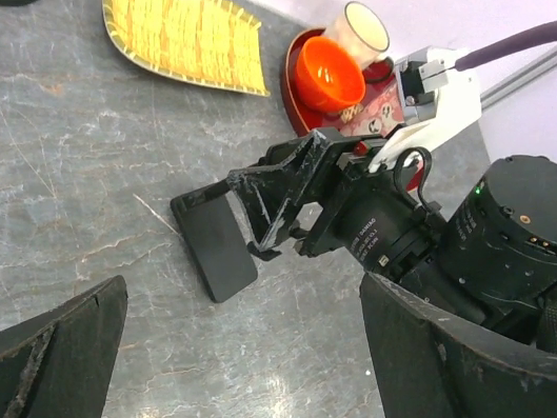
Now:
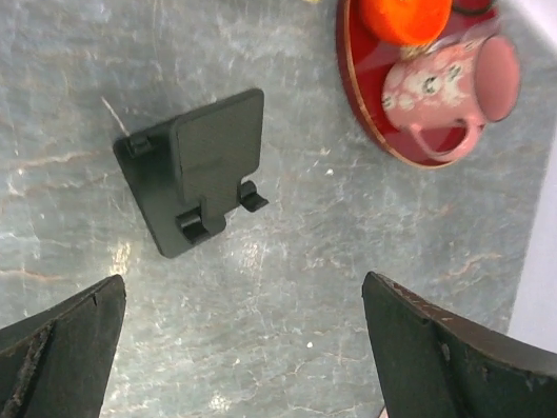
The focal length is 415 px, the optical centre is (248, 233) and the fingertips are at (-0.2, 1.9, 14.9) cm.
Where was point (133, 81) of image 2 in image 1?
[152, 178]
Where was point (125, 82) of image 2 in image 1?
[147, 179]
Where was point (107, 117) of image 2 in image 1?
[140, 206]
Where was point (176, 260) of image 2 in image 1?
[225, 312]
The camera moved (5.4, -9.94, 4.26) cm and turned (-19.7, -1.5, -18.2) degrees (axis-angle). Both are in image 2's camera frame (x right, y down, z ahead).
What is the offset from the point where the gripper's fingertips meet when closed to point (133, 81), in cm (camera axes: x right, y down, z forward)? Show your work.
Match in image 1: (152, 178)
Lens distortion: small
Without the rotation = (152, 178) rotated by (19.7, 1.5, 18.2) degrees = (201, -8)
Parallax in y = -8 - 81 = -89 px
Pixels from centre = -8 - 233 = -241 px
Depth = (focal length * move down - pixels from centre * move ahead) / parallax = (415 * (-9.94) - (-241) * 4.26) / (-89) = (-4125.1 - (-1026.66)) / (-89) = -3098.44 / (-89) = 34.8 cm
Right of the camera ≈ -9.7 cm
Down from the camera ≈ -12.9 cm
From the fingertips = (right, down, depth) - fingertips = (-9.7, -12.9, 34.8) - (-0.2, 1.9, 14.9) = (-9.5, -14.8, 19.9) cm
Between the fingers? no
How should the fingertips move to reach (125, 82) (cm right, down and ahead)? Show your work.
Match in image 1: (147, 179)
Lens distortion: small
Without the rotation = (147, 179) rotated by (19.7, 1.5, 18.2) degrees = (195, -9)
Parallax in y = -9 - 82 = -91 px
Pixels from centre = -9 - 233 = -242 px
Depth = (focal length * move down - pixels from centre * move ahead) / parallax = (415 * (-9.94) - (-242) * 4.26) / (-91) = (-4125.1 - (-1030.92)) / (-91) = -3094.18 / (-91) = 34.0 cm
Right of the camera ≈ -10.2 cm
Down from the camera ≈ -12.6 cm
From the fingertips = (right, down, depth) - fingertips = (-10.2, -12.6, 34.0) - (-0.2, 1.9, 14.9) = (-10.0, -14.5, 19.1) cm
Between the fingers? no
